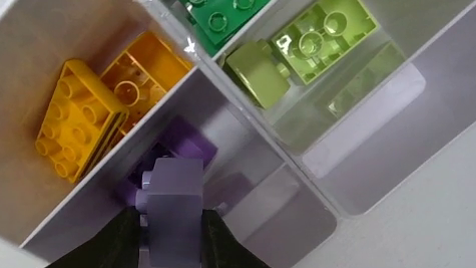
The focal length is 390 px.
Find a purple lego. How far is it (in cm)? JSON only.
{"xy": [173, 193], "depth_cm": 13.5}
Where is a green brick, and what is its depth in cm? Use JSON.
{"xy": [327, 30], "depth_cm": 20.8}
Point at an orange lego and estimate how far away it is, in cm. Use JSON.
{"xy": [84, 119], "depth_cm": 18.1}
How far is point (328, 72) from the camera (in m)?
0.226
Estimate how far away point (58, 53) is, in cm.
15.6
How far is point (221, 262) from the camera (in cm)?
9.1
